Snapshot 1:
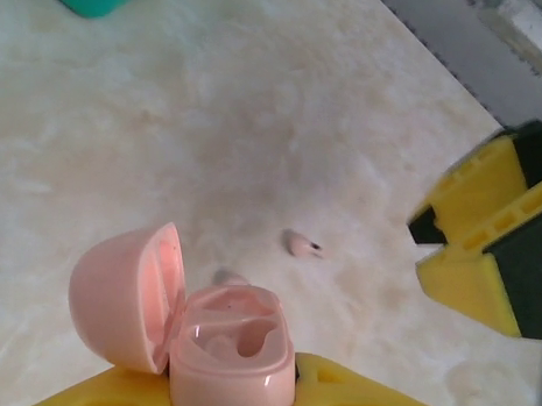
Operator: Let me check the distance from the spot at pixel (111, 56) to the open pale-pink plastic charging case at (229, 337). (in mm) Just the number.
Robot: 264
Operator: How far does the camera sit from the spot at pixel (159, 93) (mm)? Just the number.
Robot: 303
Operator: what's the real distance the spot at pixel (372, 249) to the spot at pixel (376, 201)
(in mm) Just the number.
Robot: 47
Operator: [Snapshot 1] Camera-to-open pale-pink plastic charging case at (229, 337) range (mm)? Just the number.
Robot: 81
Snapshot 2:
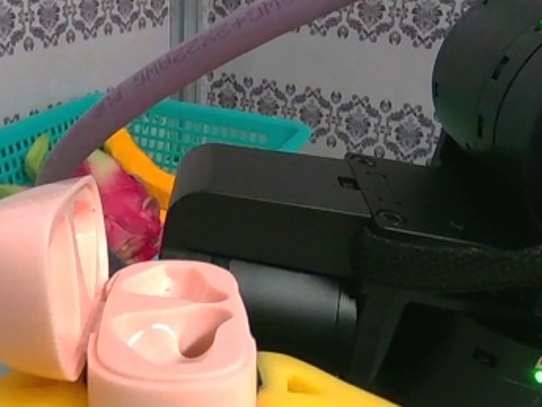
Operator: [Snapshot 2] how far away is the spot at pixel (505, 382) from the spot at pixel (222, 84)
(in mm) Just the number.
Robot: 694
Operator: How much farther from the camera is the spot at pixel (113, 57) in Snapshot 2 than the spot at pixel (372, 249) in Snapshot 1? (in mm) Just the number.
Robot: 366
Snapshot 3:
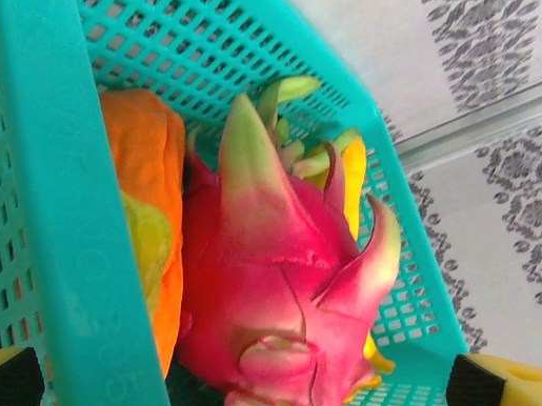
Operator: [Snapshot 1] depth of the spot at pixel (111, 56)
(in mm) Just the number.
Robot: 295
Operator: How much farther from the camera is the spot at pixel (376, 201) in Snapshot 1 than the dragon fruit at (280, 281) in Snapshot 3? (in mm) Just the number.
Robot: 214
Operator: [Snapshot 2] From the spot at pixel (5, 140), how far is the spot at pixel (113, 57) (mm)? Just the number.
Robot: 208
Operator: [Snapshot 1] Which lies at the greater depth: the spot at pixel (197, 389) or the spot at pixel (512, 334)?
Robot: spot at pixel (512, 334)
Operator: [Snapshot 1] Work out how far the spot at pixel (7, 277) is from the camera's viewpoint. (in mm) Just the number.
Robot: 202
